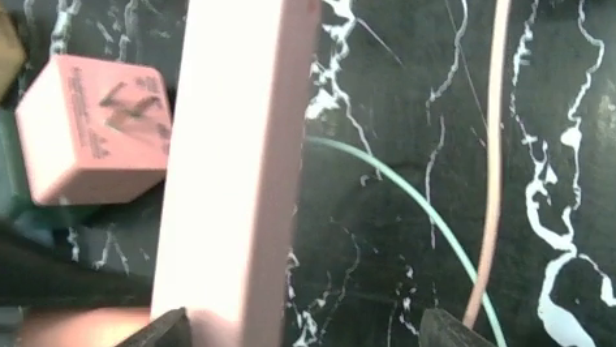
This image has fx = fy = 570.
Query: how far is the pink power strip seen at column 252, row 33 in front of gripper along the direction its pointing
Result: 5.6 cm
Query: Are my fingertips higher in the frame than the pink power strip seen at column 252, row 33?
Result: no
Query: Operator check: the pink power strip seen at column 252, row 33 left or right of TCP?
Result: left
